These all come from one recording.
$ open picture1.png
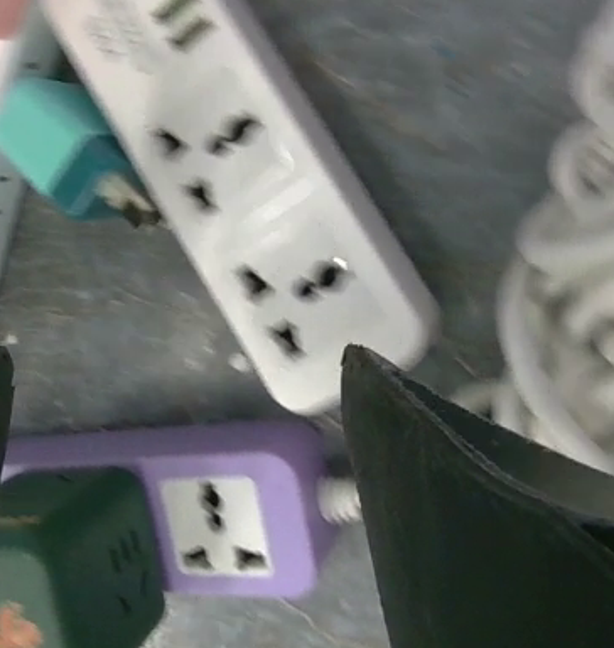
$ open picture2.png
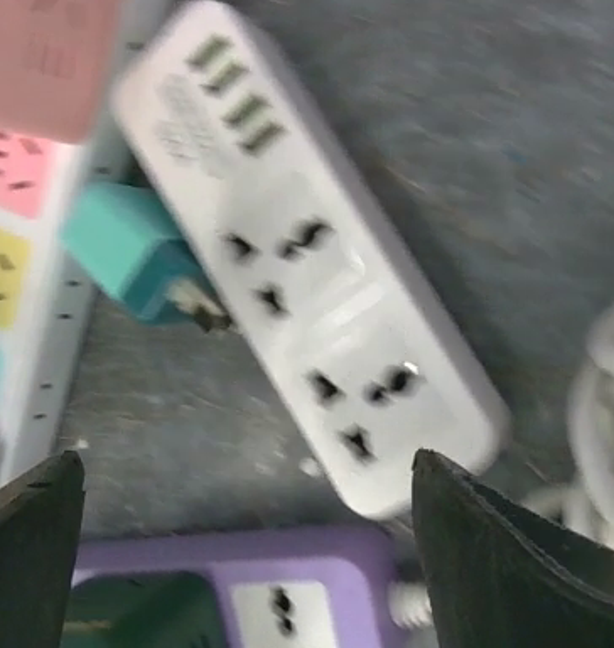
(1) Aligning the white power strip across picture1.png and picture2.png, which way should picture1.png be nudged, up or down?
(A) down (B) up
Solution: (A)
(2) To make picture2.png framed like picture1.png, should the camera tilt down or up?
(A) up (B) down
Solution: (B)
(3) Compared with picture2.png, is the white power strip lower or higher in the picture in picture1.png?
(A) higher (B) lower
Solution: (A)
